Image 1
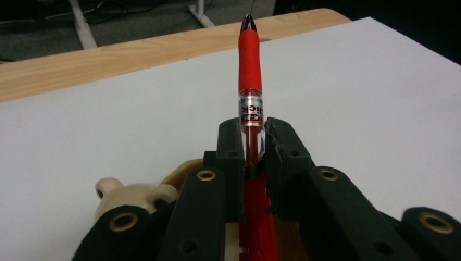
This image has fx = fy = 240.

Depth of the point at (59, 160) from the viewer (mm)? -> Relative to the camera, the point at (59, 160) sits at a depth of 186 millimetres.
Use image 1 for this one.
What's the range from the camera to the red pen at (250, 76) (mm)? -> The estimated depth of the red pen at (250, 76) from the camera is 101 millimetres.
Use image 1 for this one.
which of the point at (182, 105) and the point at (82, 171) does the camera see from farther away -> From the camera's viewpoint, the farther of the point at (182, 105) and the point at (82, 171) is the point at (182, 105).
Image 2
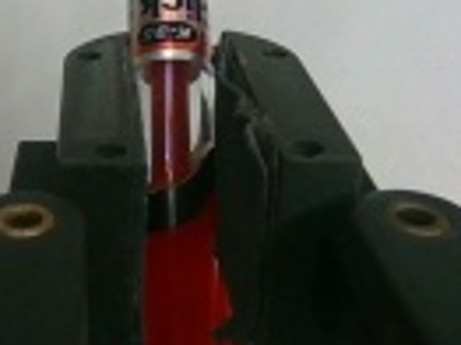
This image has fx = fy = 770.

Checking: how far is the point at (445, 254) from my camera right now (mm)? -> In this image, the depth of the point at (445, 254) is roughly 71 millimetres.
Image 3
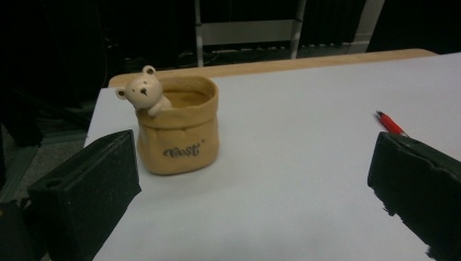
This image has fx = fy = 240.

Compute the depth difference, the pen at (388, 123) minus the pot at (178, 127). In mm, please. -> Compared with the pot at (178, 127), the pen at (388, 123) is farther from the lens by 106 millimetres.
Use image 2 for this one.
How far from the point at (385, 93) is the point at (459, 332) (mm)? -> Going straight from the point at (459, 332) to the point at (385, 93) covers 141 millimetres.
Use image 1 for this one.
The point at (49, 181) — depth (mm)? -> The range from the camera to the point at (49, 181) is 174 millimetres.
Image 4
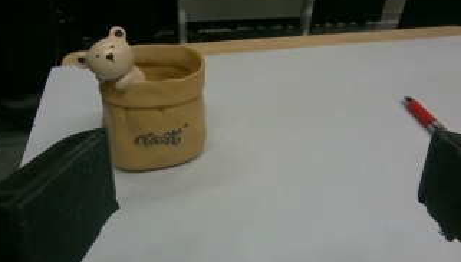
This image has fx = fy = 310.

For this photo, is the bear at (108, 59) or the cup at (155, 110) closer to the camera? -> Of the bear at (108, 59) and the cup at (155, 110), the one in front from the camera's view is the bear.
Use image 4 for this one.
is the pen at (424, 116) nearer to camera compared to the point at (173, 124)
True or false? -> False.
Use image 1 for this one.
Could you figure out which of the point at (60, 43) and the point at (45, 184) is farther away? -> Seen from the camera, of the point at (60, 43) and the point at (45, 184) the further one is the point at (60, 43).
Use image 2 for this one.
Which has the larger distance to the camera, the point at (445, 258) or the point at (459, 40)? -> Of the point at (445, 258) and the point at (459, 40), the more remote from the camera is the point at (459, 40).
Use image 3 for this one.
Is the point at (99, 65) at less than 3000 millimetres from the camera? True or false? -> True.
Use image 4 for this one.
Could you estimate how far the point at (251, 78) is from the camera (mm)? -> Relative to the camera, the point at (251, 78) sits at a depth of 387 millimetres.
